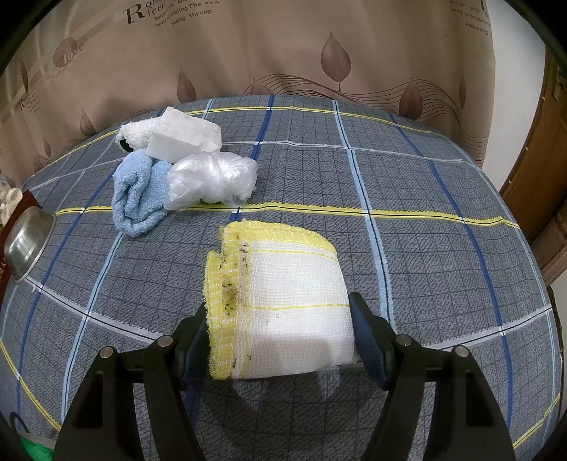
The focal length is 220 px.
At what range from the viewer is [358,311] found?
0.09 m

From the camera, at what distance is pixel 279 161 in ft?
0.69

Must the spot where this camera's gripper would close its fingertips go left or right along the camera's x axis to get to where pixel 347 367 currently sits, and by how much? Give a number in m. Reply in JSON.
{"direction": "right", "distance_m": 0.033}

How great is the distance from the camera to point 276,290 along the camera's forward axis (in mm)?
91

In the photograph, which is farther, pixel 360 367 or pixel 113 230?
pixel 113 230

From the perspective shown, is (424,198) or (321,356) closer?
(321,356)

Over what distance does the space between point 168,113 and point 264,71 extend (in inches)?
8.28

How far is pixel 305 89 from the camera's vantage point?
1.024 ft

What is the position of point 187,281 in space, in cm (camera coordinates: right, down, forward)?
(-6.0, 2.6, 12.8)

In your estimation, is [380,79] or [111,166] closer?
[111,166]

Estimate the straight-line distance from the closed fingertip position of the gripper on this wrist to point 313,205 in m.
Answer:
0.08

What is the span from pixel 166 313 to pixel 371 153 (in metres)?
0.25

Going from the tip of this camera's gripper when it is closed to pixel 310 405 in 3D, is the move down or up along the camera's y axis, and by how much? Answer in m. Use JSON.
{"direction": "down", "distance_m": 0.044}

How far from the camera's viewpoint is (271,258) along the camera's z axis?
9.9 centimetres

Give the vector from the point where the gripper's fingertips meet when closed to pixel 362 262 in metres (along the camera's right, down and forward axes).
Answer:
(0.051, -0.022, 0.006)

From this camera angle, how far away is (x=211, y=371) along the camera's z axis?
7.0 cm

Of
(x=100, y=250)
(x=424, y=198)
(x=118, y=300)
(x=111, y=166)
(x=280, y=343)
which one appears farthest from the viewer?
(x=111, y=166)

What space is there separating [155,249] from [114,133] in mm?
374

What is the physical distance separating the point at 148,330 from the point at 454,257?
22.1 cm

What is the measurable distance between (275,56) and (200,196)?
298mm

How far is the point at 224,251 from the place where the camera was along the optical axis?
9.5cm

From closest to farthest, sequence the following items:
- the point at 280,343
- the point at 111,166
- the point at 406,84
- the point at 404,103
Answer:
the point at 280,343 → the point at 111,166 → the point at 406,84 → the point at 404,103

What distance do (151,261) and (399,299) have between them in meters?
0.17

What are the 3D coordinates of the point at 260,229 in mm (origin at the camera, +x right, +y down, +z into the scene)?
(-11, -5, 105)

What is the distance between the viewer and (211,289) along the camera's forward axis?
88mm

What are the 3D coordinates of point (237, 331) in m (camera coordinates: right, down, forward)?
(-0.018, 0.035, 0.079)

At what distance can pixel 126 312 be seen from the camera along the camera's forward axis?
112 millimetres
